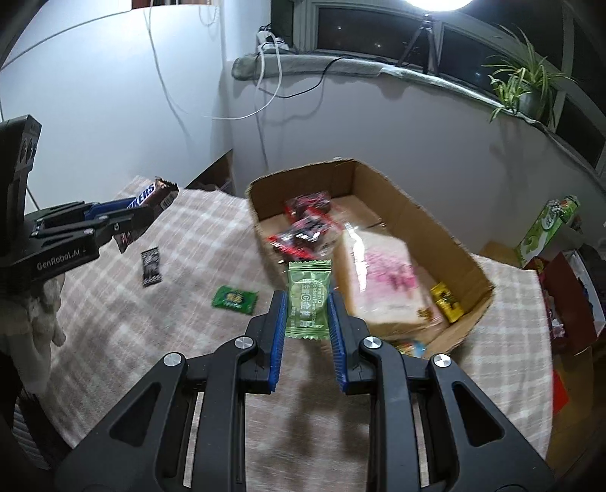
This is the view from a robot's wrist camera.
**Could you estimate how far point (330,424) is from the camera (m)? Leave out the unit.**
0.148

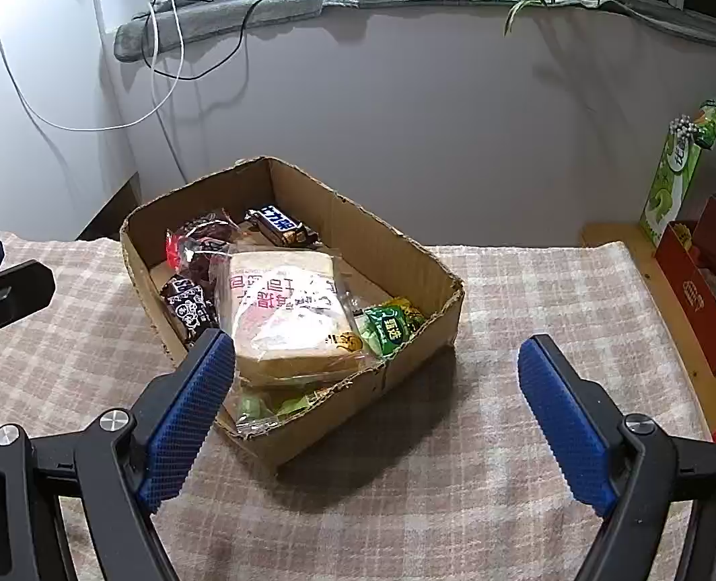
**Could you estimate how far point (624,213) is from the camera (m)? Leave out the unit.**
0.735

